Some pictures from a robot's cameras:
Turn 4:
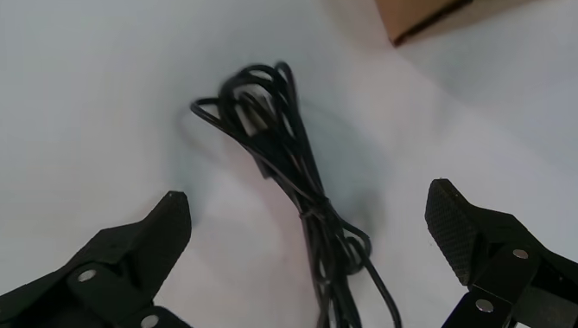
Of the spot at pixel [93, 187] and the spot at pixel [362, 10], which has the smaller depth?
the spot at pixel [93, 187]
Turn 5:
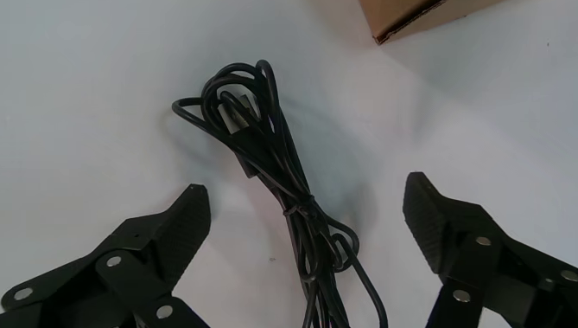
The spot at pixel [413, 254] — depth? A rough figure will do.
195 mm
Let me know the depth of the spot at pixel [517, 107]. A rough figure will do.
224 mm
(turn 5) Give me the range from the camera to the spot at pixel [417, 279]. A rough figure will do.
195 mm
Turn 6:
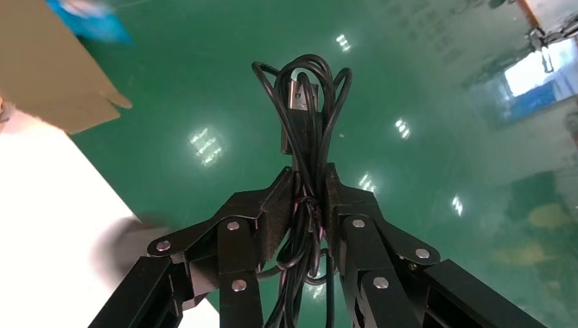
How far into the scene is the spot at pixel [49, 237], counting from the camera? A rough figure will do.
386 mm
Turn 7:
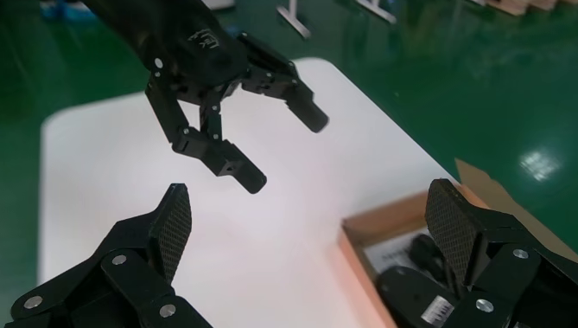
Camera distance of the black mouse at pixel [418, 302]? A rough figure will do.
404 mm
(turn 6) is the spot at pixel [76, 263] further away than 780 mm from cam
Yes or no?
no
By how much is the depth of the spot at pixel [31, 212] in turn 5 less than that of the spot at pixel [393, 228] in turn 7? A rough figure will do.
343 mm
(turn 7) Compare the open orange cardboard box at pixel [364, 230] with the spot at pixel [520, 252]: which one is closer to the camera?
the spot at pixel [520, 252]
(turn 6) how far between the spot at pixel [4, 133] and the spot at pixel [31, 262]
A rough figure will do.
140 mm
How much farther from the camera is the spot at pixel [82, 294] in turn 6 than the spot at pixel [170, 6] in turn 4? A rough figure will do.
222 mm
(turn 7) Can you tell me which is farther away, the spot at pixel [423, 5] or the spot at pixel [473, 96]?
the spot at pixel [423, 5]
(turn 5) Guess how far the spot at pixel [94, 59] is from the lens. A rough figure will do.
159 mm
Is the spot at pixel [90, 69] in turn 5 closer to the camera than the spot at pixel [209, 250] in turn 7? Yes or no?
yes
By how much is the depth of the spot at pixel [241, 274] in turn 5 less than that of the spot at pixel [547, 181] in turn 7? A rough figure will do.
1393 mm
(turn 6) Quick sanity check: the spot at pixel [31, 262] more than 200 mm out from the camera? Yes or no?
yes
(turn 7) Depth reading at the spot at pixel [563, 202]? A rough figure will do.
1477 mm
